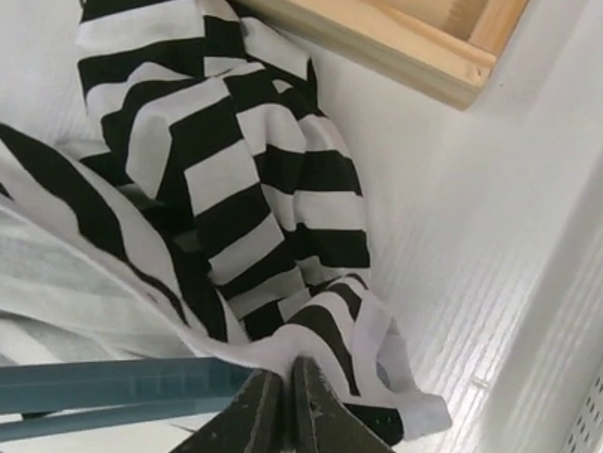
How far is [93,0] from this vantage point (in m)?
0.297

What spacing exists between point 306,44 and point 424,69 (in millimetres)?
76

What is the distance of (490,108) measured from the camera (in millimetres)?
319

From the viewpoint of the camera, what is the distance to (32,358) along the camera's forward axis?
11.97 inches

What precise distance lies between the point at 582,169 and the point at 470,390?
13.3cm

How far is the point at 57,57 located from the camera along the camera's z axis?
348 millimetres

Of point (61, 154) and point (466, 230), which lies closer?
point (61, 154)

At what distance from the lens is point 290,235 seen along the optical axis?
284 mm

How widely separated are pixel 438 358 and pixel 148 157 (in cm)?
18.6

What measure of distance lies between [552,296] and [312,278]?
0.433ft

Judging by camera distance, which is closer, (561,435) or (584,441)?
(584,441)

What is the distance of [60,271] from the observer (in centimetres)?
28.7

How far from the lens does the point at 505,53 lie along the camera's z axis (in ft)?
1.044

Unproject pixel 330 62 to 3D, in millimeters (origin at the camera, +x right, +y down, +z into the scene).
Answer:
(16, -89, 329)

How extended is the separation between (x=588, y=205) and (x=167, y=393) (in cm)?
25.5

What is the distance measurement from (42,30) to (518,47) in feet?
0.878

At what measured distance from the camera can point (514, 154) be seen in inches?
12.49

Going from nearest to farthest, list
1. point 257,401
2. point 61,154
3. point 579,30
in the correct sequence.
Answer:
point 257,401, point 61,154, point 579,30

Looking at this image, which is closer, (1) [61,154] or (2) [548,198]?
(1) [61,154]

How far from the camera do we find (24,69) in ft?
1.149

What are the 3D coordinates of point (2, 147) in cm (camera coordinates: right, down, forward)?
(-14.6, -3.8, 28.8)

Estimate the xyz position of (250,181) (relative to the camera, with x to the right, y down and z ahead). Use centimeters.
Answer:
(-2.2, -1.9, 25.7)

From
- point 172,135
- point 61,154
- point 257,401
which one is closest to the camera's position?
point 257,401
